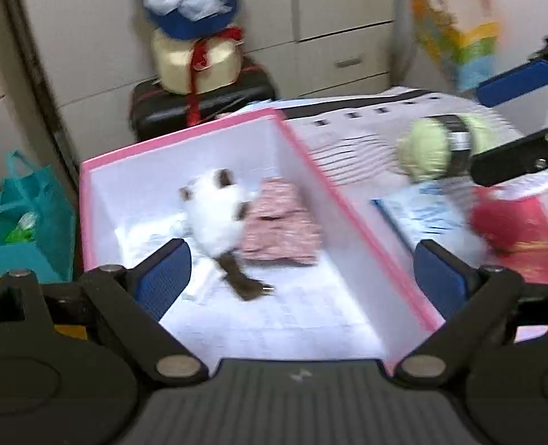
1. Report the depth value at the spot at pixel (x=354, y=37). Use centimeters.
About 118.6 centimeters.
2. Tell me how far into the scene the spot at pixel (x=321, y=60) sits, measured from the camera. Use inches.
47.3 inches or so.
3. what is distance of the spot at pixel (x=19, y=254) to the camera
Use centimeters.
I'd estimate 85.9 centimeters.
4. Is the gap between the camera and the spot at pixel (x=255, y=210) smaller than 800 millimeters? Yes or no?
Yes
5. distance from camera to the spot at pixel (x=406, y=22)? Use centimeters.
It's roughly 114.8 centimeters from the lens.
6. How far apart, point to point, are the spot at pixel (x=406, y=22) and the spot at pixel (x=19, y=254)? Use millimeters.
Around 1271 millimeters, point to point.
